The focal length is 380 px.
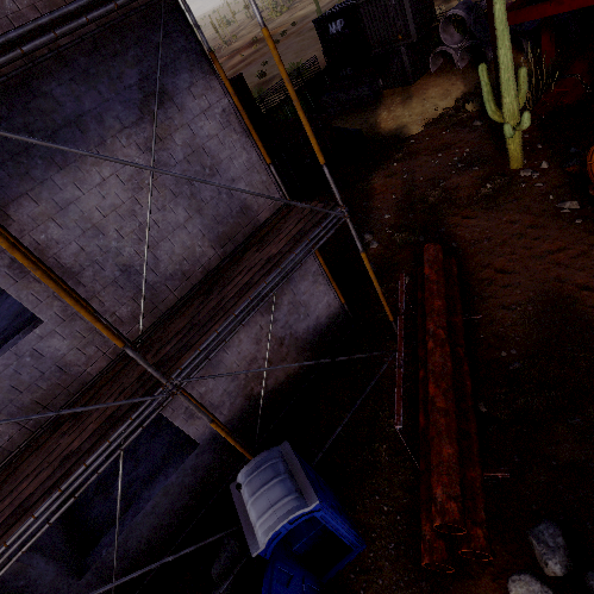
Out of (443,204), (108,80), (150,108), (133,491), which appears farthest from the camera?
(443,204)

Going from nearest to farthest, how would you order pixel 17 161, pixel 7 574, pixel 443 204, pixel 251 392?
1. pixel 17 161
2. pixel 7 574
3. pixel 251 392
4. pixel 443 204

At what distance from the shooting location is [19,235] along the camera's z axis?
208 inches

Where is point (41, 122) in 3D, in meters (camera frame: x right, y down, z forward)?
(-3.41, -2.36, 5.08)

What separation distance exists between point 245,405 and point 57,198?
5.50 meters

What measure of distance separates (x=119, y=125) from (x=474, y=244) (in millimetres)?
9335

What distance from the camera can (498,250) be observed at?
402 inches

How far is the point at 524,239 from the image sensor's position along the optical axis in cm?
1005

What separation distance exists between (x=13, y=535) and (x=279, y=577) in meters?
3.38

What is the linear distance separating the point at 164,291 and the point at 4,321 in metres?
5.63

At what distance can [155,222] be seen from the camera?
6373 mm

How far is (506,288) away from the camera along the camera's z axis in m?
9.26

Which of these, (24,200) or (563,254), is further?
(563,254)

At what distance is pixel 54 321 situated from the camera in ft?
19.2

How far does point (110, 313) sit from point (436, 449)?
5860 millimetres

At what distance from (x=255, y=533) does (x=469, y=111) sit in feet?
58.9

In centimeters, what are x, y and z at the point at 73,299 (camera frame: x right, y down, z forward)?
(-247, 1, 431)

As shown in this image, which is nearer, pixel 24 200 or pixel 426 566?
pixel 24 200

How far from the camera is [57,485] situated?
16.4 ft

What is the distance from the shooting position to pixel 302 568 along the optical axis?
640 cm

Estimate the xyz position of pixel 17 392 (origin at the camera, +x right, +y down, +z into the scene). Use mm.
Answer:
(-4074, 1362, 5800)

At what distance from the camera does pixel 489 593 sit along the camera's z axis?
5815 millimetres

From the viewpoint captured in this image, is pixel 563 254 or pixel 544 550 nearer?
pixel 544 550
